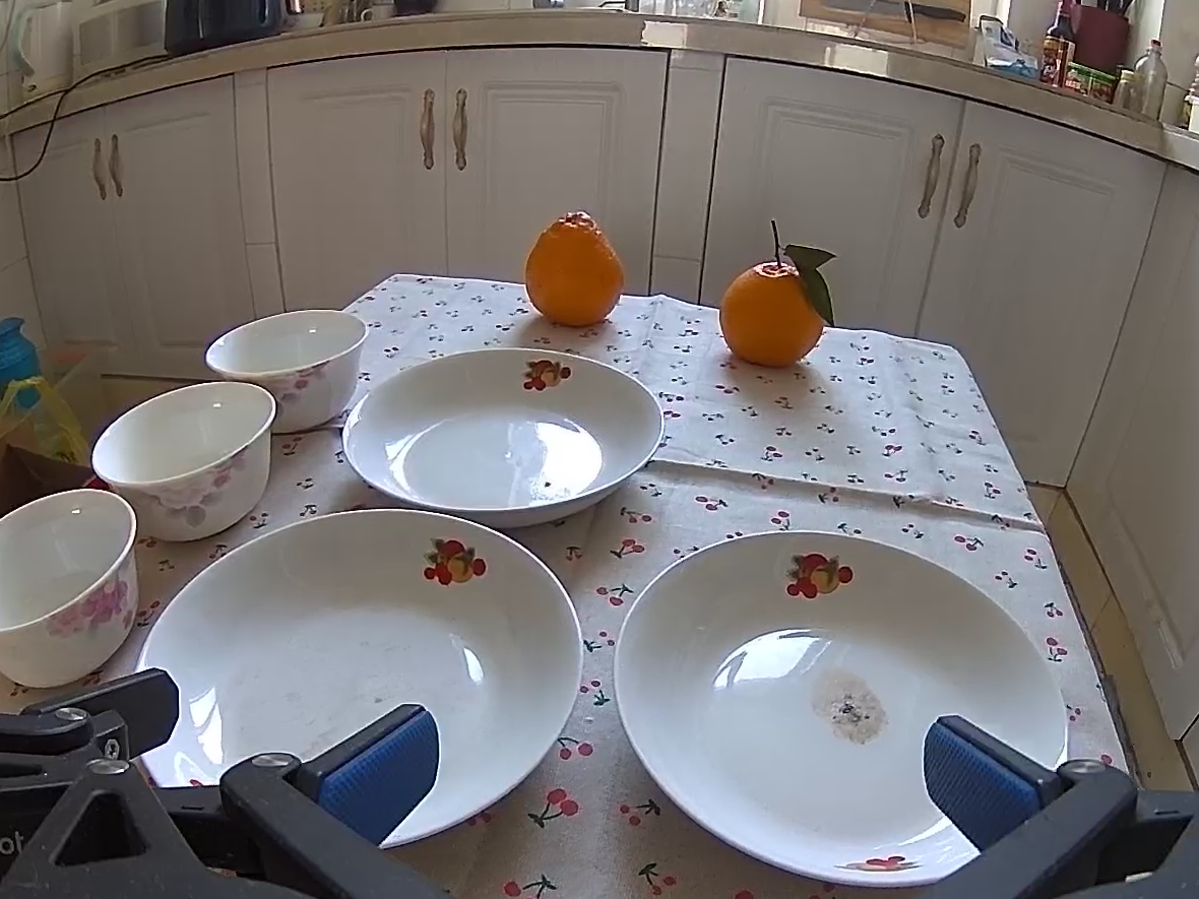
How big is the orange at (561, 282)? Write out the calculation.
Real span ≈ 7.9 cm
Edge pixels: (531, 303), (612, 247)
Span in the image = √((612 - 531)² + (303 - 247)²) = 98 px
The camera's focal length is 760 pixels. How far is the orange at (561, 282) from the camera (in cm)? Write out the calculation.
Distance from the camera = focal length · real span / span in the image = 760 · 7.9 / 98 = 61.3 cm
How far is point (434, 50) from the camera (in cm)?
100.1
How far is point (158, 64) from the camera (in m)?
0.976
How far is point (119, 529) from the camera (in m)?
0.281
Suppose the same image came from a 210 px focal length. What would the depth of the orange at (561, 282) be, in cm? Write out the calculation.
Distance from the camera = focal length · real span / span in the image = 210 · 7.9 / 98 = 16.9 cm
